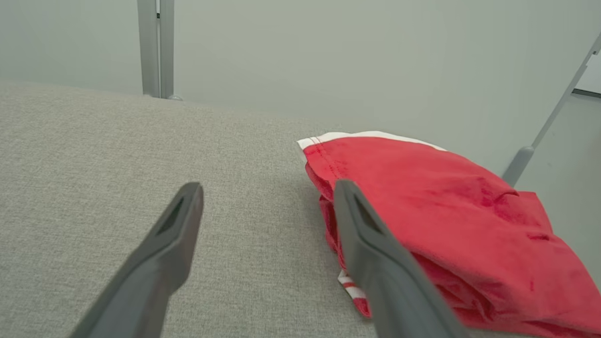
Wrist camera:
(1) How far is the surface at (557, 41) from me, looking through this camera, in centimeters? A rough figure will do.
Solution: 79
(2) Where along the depth axis is the garment at (457, 232), counting from the camera, in centimeters? A rough figure will do.
Solution: 23
(3) Figure out whether the surface at (94, 258) or the surface at (69, 157) is nearer the camera.
Solution: surface at (94, 258)
(4) What's the z-distance of the surface at (338, 47) from the camera, in centimeters? A rough figure will do.
Solution: 76
(5) What is the depth value of the surface at (91, 120), in centimeters? A rough figure will do.
Solution: 34
